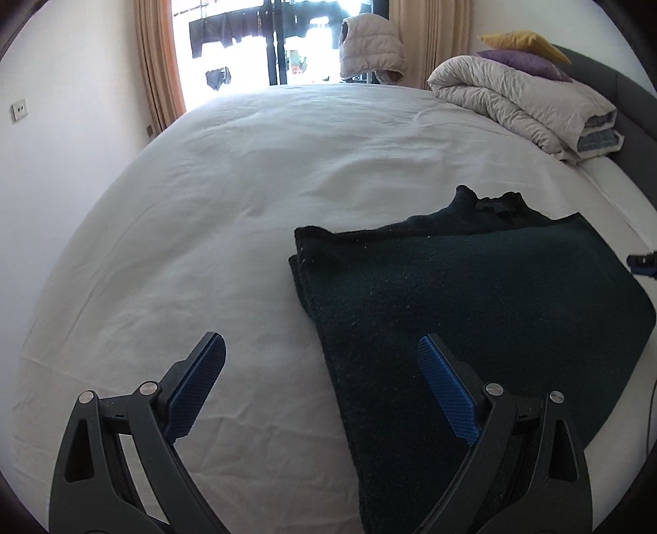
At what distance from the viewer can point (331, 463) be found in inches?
4.39

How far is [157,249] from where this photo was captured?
0.752ft

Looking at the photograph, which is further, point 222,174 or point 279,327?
point 222,174

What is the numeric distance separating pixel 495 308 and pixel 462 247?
6.6cm

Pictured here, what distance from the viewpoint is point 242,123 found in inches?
20.74

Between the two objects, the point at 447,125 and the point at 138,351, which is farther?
the point at 447,125

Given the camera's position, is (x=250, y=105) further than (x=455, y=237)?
Yes

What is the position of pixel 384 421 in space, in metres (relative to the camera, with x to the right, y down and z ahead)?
(0.033, 0.086, 0.114)

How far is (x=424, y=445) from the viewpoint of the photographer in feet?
0.332

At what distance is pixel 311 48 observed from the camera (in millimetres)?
2035

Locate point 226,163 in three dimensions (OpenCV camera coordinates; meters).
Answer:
(-0.156, -0.160, 0.364)

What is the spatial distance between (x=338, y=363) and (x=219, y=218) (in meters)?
0.207

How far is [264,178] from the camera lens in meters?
0.326

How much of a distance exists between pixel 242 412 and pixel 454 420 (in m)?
0.123

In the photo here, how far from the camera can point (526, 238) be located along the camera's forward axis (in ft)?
0.701

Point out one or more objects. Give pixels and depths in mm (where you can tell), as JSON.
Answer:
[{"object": "white bed sheet", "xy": [214, 229], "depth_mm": 251}, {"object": "dark headboard", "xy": [628, 102]}, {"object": "dark green knitted garment", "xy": [472, 296], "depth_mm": 164}, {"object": "rolled grey duvet", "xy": [529, 102]}]

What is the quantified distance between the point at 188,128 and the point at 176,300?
22.45 inches

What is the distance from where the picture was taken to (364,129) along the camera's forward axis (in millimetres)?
485
